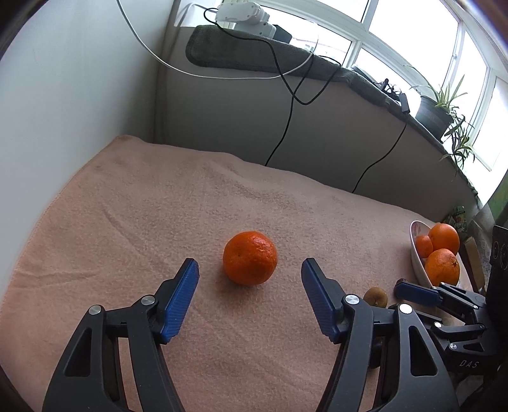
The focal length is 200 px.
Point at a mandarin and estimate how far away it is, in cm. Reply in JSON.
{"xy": [250, 261], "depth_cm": 12.9}
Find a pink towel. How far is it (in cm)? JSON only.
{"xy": [159, 206], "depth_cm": 17.4}
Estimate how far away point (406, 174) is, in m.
0.43
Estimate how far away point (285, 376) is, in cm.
9.8
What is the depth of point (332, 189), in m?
0.29
